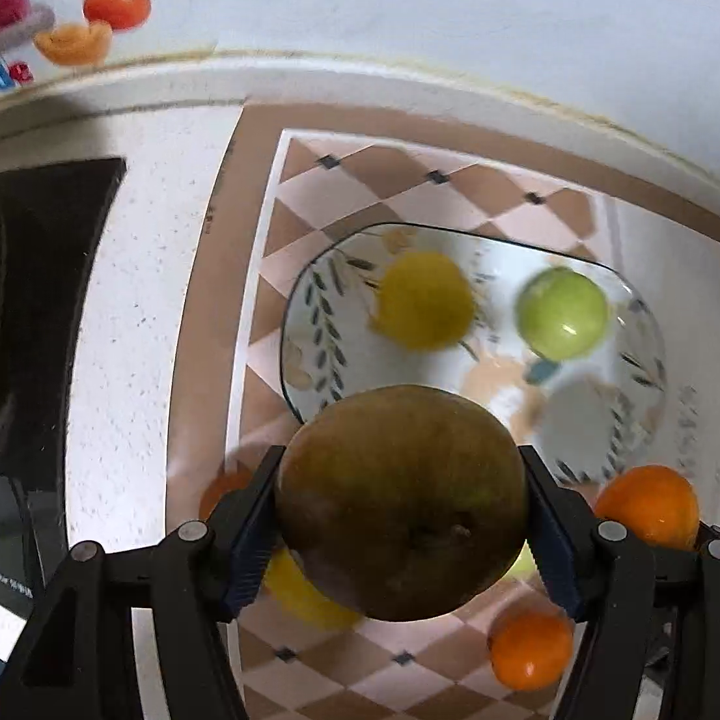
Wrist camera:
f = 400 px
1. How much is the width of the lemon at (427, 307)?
Approximately 0.053 m
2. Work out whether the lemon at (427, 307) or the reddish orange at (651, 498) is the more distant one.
The lemon
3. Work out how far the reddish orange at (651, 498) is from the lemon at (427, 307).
Approximately 0.145 m
